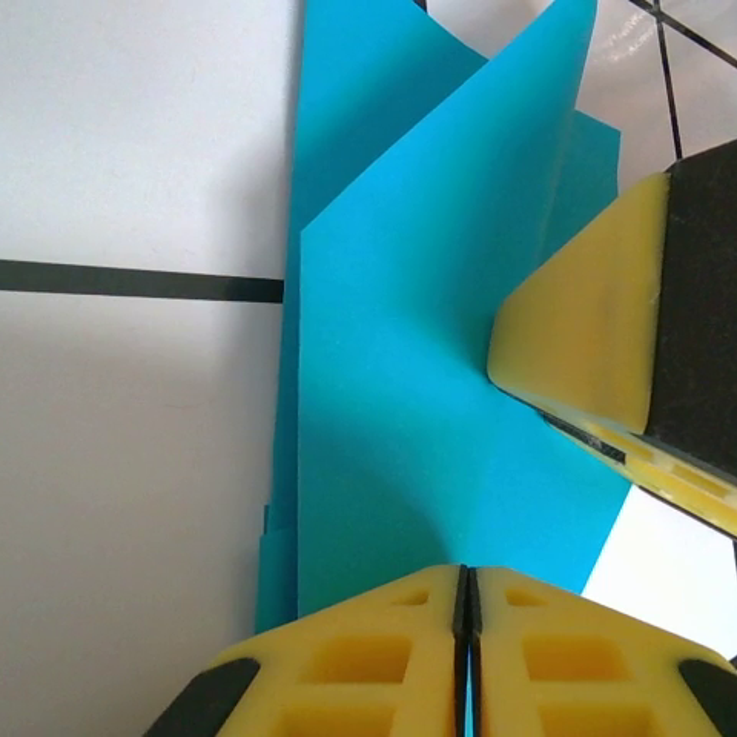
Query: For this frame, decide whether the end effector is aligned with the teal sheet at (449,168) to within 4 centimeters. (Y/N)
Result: N
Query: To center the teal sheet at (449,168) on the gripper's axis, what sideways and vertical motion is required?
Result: 0.4 centimeters left; 5.6 centimeters up
